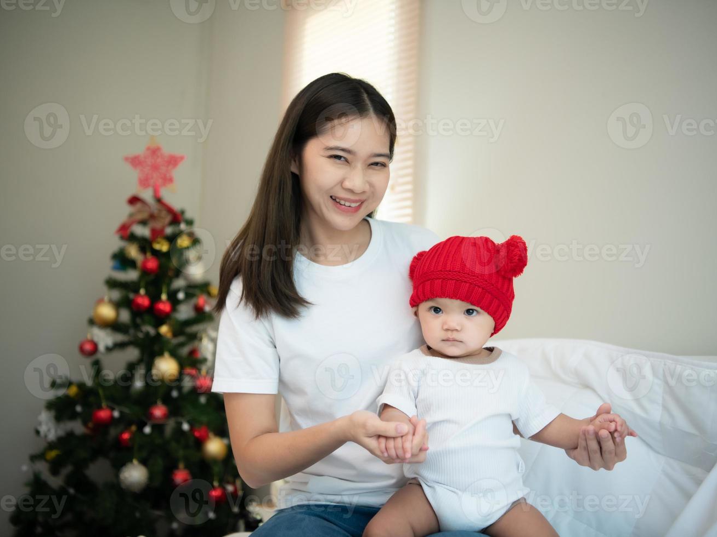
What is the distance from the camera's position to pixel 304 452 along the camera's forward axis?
42.4 inches

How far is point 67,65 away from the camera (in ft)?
11.4

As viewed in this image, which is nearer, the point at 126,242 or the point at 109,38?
the point at 126,242

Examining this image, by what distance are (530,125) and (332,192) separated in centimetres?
122

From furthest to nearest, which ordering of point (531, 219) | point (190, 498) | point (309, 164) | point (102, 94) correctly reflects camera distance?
point (102, 94) → point (190, 498) → point (531, 219) → point (309, 164)

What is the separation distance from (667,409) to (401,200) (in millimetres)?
1636

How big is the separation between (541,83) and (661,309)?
0.94m

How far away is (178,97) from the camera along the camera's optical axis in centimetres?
399

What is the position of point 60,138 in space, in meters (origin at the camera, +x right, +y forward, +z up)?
(-1.72, 3.45, 0.75)

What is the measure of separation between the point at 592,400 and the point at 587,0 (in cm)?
142

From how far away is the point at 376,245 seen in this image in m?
1.41

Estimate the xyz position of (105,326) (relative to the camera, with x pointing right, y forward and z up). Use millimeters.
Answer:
(-1194, 2819, -274)

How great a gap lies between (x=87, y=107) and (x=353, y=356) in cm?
297

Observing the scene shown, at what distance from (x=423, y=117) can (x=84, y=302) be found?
2221 mm

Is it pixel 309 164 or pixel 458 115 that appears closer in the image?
pixel 309 164

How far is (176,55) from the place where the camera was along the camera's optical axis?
13.1 ft

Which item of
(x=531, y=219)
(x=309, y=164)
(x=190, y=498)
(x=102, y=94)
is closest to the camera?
(x=309, y=164)

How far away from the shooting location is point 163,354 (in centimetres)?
280

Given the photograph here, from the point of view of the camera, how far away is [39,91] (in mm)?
3351

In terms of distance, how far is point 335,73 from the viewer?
133cm

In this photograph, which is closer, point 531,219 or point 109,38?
point 531,219

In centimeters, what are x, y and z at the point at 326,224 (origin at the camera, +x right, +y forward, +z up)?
(-8, 143, 11)

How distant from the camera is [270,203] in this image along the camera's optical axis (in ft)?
4.51
